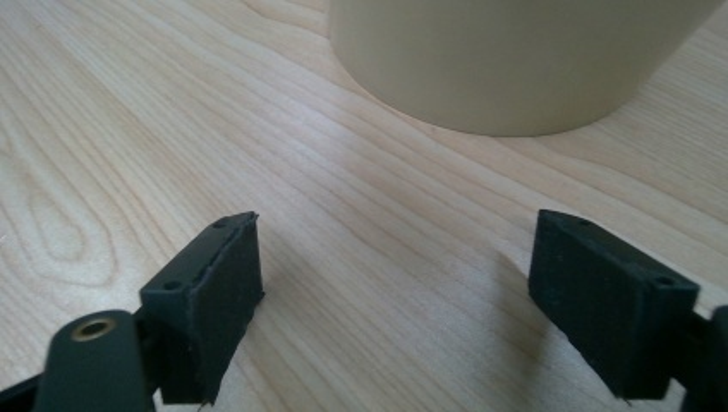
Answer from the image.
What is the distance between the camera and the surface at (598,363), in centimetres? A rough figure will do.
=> 7
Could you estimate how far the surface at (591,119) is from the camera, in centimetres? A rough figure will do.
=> 13
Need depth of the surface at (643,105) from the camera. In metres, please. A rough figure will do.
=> 0.14
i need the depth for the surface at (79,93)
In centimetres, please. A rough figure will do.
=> 14
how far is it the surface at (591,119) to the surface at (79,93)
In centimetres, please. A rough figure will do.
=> 19
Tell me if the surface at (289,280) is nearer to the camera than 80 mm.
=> Nope.
